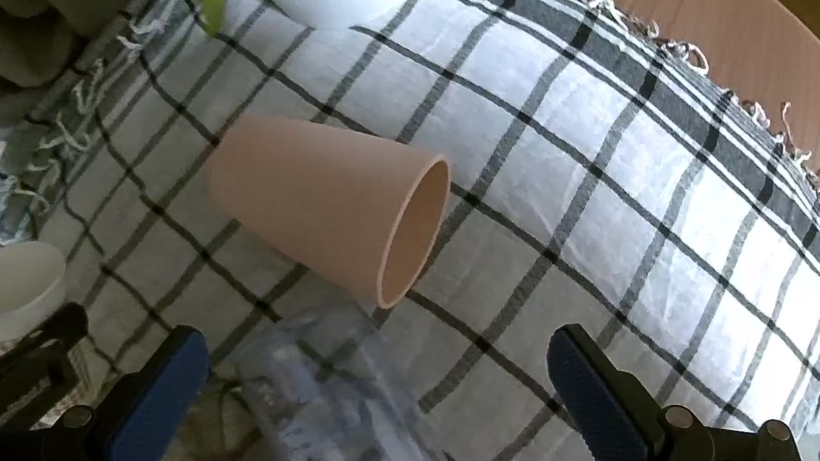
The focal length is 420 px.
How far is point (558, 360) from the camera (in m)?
0.097
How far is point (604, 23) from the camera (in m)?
0.229
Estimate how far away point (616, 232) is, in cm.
20.6
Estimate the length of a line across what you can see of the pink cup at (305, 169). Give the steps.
Actual size ≈ 12.4 cm
Endpoints: (234, 124), (431, 248)
Size in pixels = √((431 − 234)² + (248 − 124)²) = 233 px
